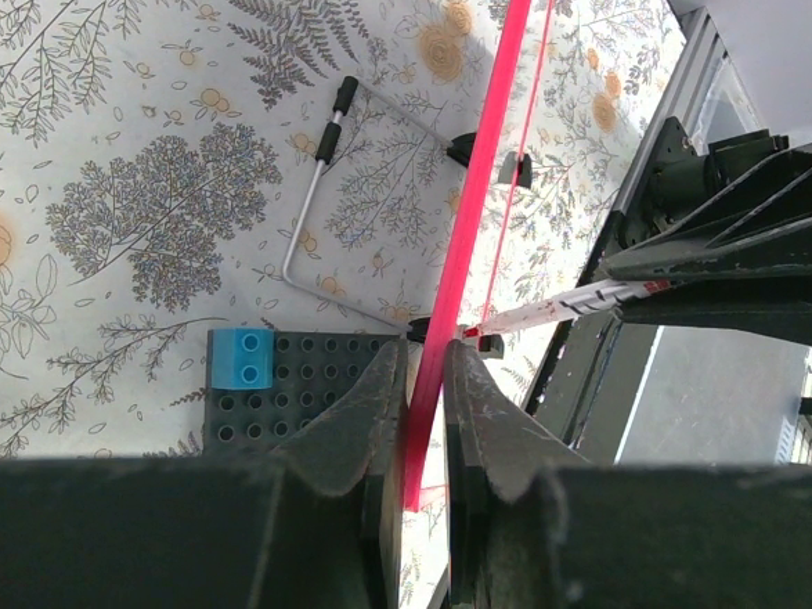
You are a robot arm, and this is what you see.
In a top-to-bottom list of what's in the photo, would the black grip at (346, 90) be placed after the blue block at (241, 345)?
(A) yes
(B) no
Answer: B
To move the blue block at (241, 345) toward the frame edge it is already nearest, should the wrist yaw right or left?
(A) right
(B) left
Answer: A
